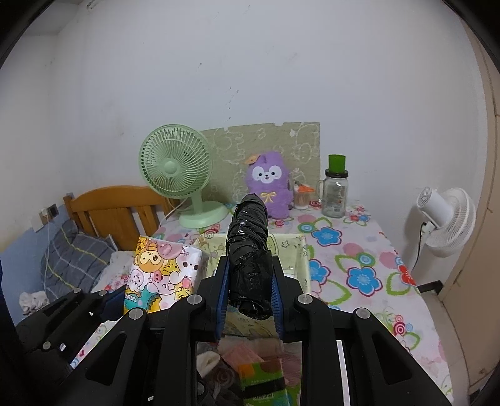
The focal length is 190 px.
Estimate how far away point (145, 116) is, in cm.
61.9
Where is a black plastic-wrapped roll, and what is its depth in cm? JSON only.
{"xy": [250, 256], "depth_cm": 10.3}
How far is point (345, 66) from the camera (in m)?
0.445
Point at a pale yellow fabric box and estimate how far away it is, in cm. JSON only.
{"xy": [302, 253], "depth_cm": 29.1}
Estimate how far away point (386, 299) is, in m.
0.265
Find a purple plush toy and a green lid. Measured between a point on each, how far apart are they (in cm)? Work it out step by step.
Purple plush toy: pixel (269, 184), depth ≈ 57.2 cm
Green lid: pixel (337, 163), depth ≈ 48.9 cm
Gap across the image ≈ 19.6 cm
Depth gap = 57.2 − 48.9 = 8.3 cm
Distance = √(gap across the image² + depth gap²) = √(19.6² + 8.3²) = 21.3 cm
